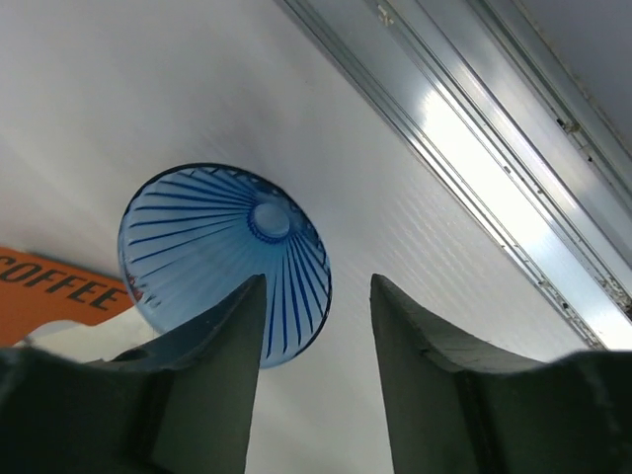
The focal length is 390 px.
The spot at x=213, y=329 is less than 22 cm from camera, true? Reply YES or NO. YES
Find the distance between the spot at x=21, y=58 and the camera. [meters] about 0.229 m
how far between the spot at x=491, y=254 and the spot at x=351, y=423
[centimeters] about 16.3 cm
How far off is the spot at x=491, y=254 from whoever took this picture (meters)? about 0.222 m
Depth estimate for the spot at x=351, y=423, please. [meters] about 0.288 m
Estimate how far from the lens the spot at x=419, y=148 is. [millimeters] about 209 mm
